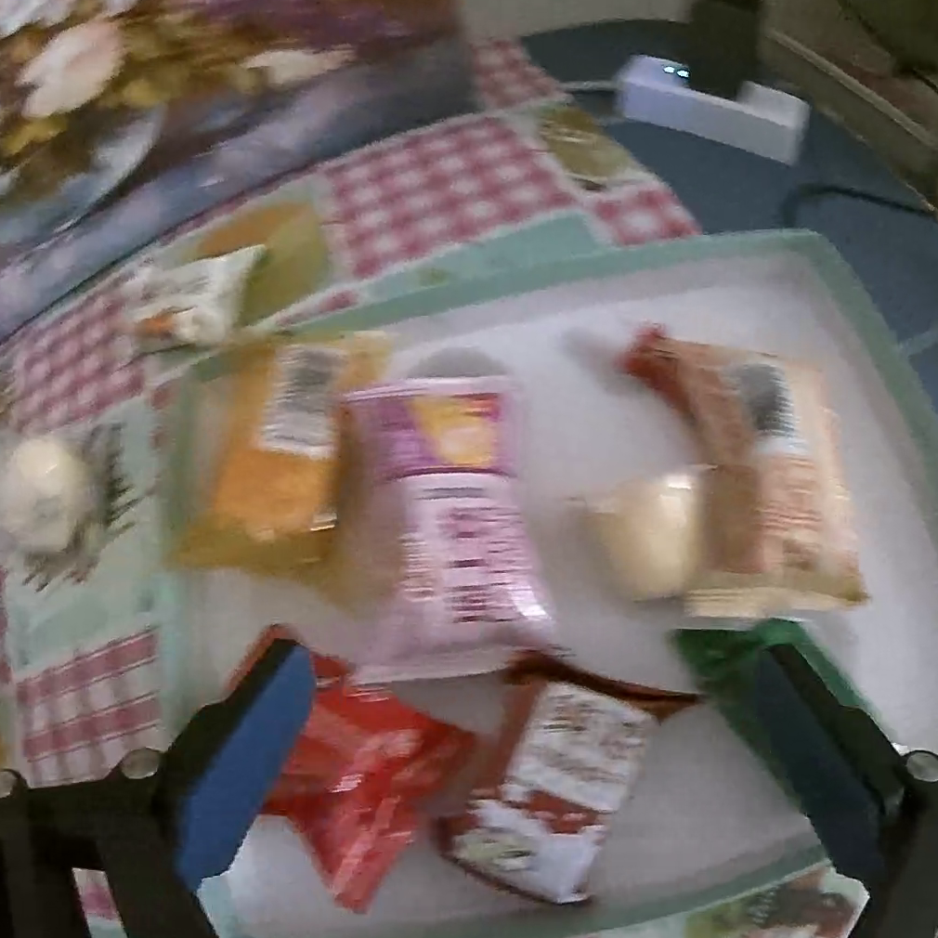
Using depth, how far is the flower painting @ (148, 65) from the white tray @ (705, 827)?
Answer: 468 millimetres
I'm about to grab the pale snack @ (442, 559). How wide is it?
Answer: 53 millimetres
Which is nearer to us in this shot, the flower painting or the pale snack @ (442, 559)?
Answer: The pale snack
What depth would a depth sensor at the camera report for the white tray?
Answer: 155 millimetres
